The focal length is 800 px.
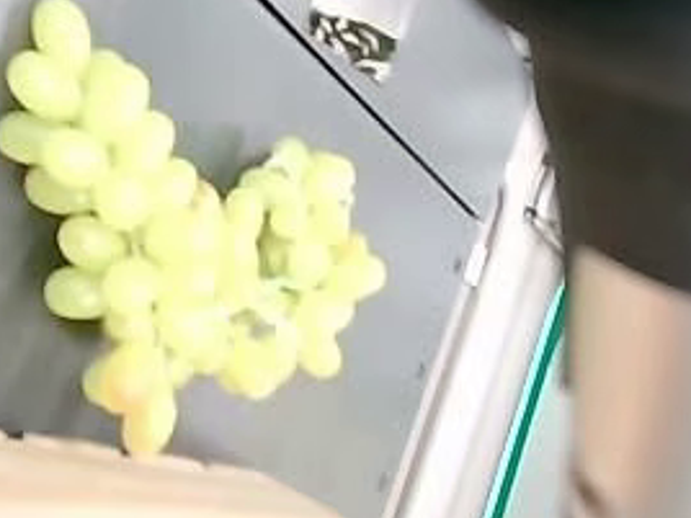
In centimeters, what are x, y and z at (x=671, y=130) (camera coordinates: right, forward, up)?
(2.4, 6.2, 1.0)

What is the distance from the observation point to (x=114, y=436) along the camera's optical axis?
0.360 metres

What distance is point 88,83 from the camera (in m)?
0.270

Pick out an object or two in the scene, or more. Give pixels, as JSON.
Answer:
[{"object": "green grapes", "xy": [176, 240]}]

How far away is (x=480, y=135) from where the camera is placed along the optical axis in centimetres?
60.8

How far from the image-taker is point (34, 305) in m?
0.303

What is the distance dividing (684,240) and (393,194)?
45.9 cm

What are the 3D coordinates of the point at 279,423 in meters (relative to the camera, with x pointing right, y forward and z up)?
(-0.039, 0.474, -0.096)

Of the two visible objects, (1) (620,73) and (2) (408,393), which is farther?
(2) (408,393)

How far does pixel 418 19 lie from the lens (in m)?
0.496

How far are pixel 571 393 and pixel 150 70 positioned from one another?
272 mm

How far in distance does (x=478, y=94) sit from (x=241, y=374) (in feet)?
1.129

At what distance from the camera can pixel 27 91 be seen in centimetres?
25.9

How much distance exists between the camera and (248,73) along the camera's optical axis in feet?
1.238

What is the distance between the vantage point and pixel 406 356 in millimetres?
597
